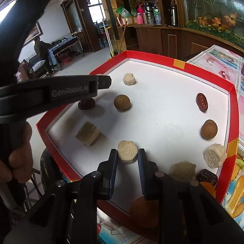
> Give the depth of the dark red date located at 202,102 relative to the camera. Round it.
6 inches
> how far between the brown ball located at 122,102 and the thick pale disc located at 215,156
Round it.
5 inches
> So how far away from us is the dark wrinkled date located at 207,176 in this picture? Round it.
3 inches
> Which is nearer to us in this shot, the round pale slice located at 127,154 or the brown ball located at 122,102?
The round pale slice
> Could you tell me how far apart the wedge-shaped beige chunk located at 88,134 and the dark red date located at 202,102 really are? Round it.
6 inches
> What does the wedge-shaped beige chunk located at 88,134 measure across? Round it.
1 inch
